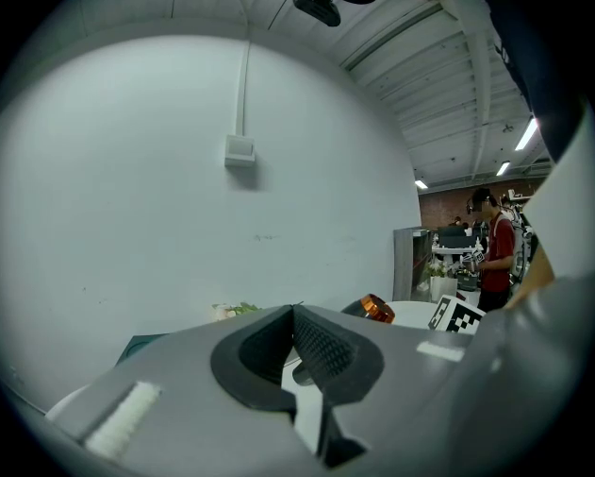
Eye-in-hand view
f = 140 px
**Quick sanity check: point 365,234 more than 50 in out from the camera? (yes/no)**
no

**Please estimate how far point 293,146 lies from point 365,234. In inches, please. Leave out the unit.**
20.9

**Need the camera-distance difference: point 255,280 minus point 345,332. In inches, please. Leave out the unit.**
13.2

**camera to point 293,146 longer than camera to point 325,172? (yes/no)**
no

